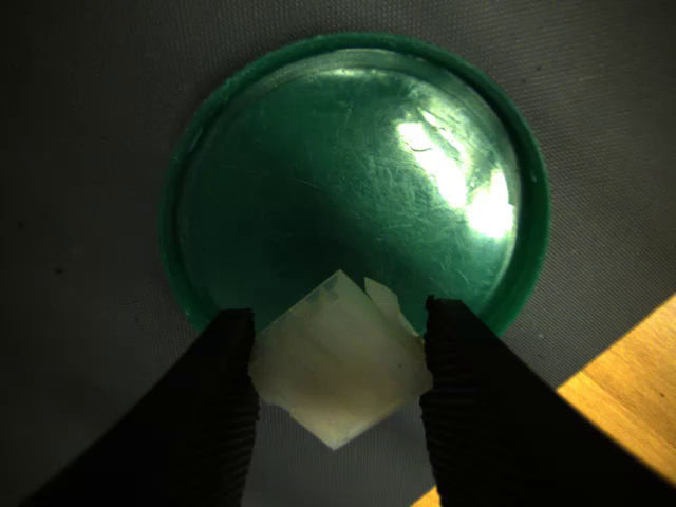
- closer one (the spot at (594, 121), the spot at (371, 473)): the spot at (594, 121)
